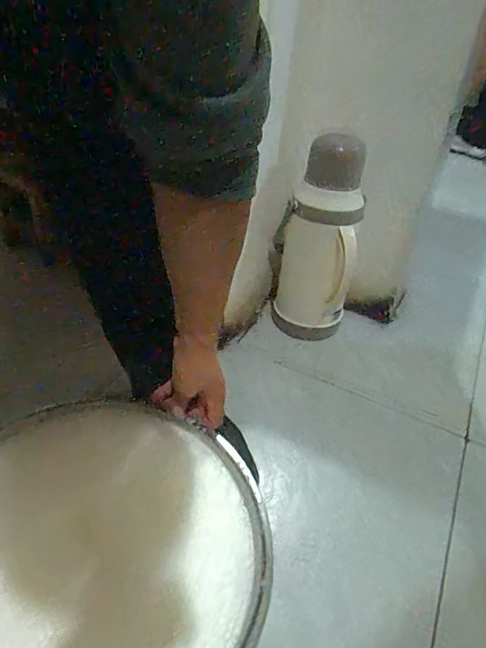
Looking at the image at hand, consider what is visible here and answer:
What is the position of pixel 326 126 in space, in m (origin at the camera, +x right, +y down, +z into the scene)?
(0.152, -0.359, 0.808)

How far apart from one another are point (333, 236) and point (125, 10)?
0.481m

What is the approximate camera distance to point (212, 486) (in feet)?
1.721

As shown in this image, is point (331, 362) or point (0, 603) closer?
point (0, 603)

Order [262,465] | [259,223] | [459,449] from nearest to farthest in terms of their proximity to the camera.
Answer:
[262,465]
[459,449]
[259,223]

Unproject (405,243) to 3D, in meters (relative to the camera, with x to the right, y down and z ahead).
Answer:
(0.411, -0.203, 1.131)

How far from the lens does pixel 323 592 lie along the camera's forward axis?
554 millimetres

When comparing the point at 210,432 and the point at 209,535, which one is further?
the point at 210,432

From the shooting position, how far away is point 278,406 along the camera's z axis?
831 mm

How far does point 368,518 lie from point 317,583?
0.423ft

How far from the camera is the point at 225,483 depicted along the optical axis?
53.5 centimetres

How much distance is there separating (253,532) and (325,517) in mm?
176

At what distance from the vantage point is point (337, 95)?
0.789 m

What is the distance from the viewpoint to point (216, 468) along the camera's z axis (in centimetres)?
54.9

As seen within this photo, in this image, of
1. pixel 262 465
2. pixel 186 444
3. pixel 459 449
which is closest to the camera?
pixel 186 444

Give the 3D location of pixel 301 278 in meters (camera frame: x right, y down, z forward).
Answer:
(0.120, -0.094, 0.920)

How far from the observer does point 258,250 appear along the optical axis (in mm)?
958

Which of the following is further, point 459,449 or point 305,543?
point 459,449

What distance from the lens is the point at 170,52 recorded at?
59.5 centimetres

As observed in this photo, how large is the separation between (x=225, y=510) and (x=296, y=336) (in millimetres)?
513

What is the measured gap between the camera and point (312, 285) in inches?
36.02

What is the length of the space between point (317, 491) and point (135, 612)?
318 mm

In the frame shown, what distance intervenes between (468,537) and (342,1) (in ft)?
2.864
